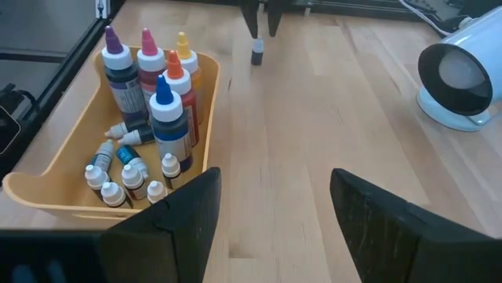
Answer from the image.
axial distance tip to the yellow basket @ [56, 192] (m): 0.095
TCP vertical move in camera frame for the bottle @ [121, 70]: up
the bottle @ [121, 70] sideways distance from gripper (m; count right as positive): -0.146
pre-approach end effector alignment for the yellow basket @ [56, 192] (m; use signs: + is right and up): -0.181, -0.063
